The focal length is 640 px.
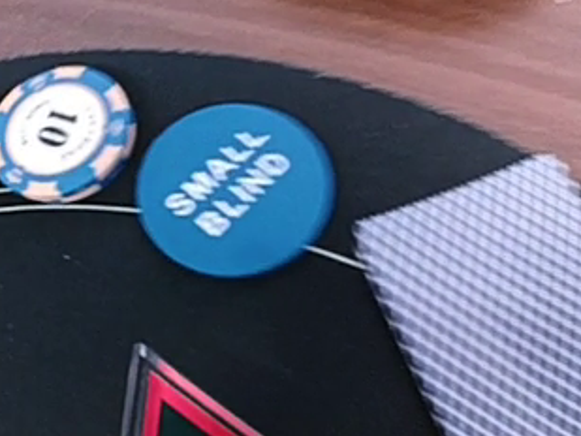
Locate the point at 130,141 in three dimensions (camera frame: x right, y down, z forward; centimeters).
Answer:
(-4.2, -2.0, 16.5)

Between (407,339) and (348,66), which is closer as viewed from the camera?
(407,339)

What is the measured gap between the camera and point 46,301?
0.495 ft

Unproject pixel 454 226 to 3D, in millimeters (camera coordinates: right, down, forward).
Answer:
(42, 2, 159)

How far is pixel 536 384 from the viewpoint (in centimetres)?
14.3

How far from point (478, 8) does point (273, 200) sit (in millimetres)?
99

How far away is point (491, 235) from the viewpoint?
158mm

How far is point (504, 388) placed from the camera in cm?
14.3

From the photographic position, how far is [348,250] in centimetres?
15.8

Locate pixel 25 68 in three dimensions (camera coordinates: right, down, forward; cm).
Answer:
(-8.0, -4.5, 17.8)

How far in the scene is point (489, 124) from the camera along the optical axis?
0.582ft

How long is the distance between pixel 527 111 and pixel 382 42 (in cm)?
4.9

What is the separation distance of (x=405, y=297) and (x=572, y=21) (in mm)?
119

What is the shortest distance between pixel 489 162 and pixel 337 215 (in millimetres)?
46

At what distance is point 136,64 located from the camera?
0.179 meters

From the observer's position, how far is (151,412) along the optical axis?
0.311 ft

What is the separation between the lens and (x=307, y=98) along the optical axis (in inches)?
6.90

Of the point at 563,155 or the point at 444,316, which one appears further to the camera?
the point at 563,155

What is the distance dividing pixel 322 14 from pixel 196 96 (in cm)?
5.0
